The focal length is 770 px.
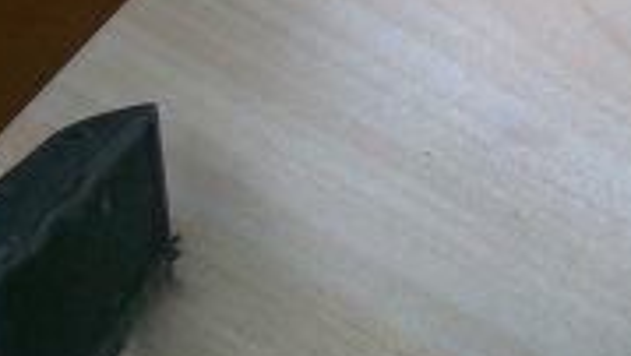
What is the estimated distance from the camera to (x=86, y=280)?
0.246 ft

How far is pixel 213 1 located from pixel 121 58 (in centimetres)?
1.6

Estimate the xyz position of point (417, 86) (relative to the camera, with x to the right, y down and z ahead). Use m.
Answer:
(0.015, -0.014, 0.113)

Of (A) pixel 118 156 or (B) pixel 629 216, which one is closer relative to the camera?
(A) pixel 118 156

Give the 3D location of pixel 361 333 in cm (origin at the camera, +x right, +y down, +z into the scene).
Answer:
(0.6, 2.0, 10.0)

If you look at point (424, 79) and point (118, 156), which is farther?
point (424, 79)

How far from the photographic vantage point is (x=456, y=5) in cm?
11.8

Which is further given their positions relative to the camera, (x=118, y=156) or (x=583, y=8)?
(x=583, y=8)

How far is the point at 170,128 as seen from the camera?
0.115 meters

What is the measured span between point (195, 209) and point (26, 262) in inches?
1.77

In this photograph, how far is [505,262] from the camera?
0.101 m

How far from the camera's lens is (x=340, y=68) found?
0.115 metres

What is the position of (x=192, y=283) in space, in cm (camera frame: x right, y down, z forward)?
(-1.6, 1.4, 10.6)

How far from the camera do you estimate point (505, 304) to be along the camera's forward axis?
0.326ft

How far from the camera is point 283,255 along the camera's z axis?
0.346ft

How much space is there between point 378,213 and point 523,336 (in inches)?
0.98

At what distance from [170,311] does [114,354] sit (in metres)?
0.023

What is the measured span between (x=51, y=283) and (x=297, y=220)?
0.043m

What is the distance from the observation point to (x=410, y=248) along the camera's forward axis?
104 millimetres

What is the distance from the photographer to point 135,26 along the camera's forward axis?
12.2 centimetres

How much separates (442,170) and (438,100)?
0.011 meters
